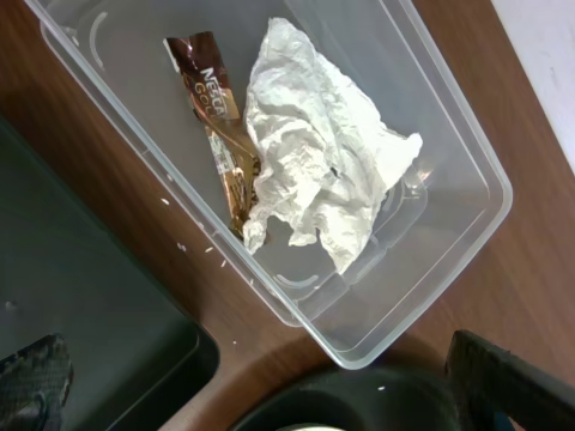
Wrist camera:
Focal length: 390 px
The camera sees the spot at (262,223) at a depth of 0.29 metres.
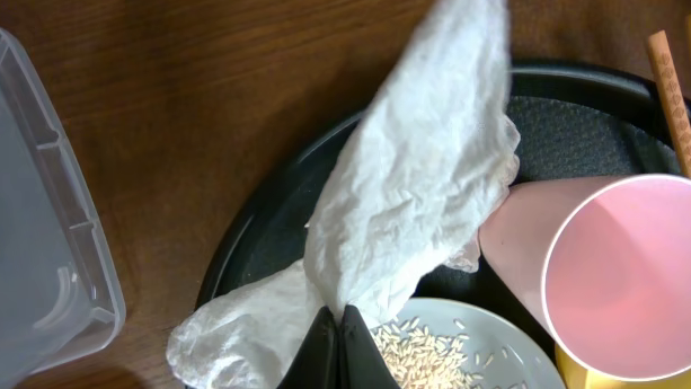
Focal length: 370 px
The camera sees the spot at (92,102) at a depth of 0.20 metres.
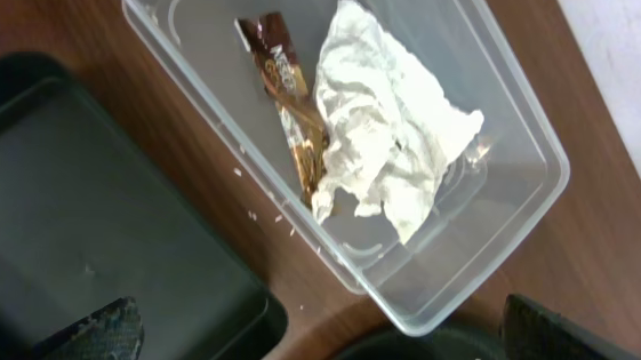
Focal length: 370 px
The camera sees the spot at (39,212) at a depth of 0.27 metres.
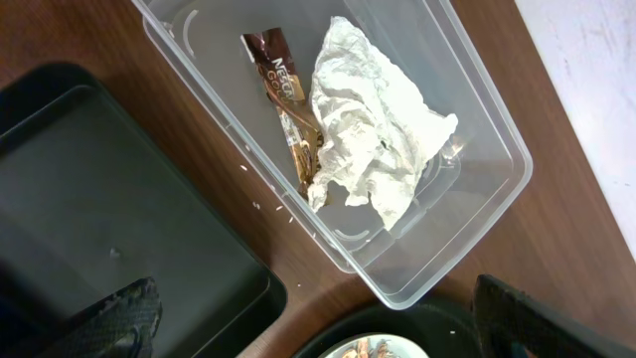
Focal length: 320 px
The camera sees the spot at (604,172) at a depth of 0.46 metres.
